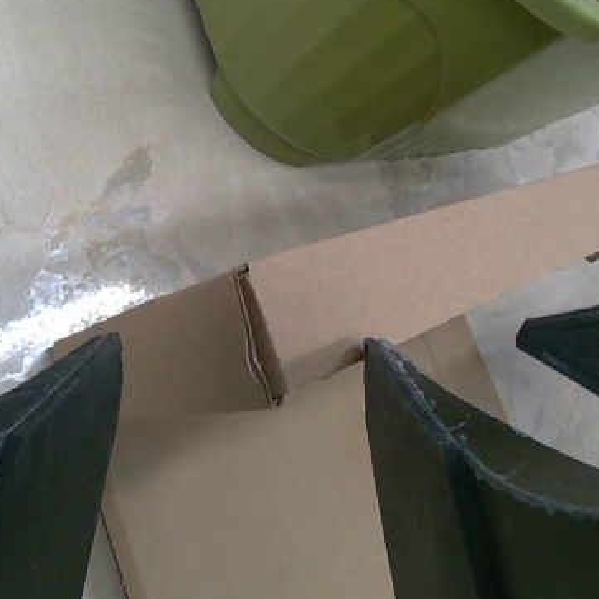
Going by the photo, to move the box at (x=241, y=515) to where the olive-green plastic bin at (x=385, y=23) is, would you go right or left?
right
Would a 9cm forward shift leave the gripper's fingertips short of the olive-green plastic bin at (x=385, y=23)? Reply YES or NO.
YES.
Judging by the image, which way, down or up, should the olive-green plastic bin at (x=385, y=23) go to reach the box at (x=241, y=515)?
down
